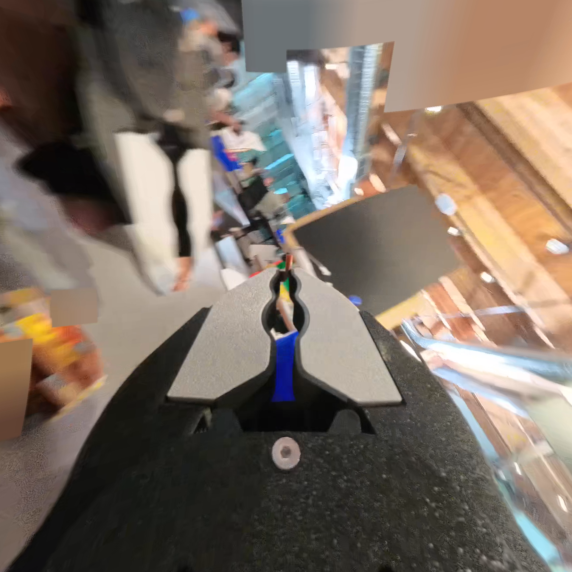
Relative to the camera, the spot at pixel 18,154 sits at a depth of 0.6 feet.
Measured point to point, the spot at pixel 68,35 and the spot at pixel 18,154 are 0.5 feet apart.
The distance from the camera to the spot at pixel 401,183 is 14.9 feet.
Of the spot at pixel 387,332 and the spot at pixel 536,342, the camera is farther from the spot at pixel 536,342.
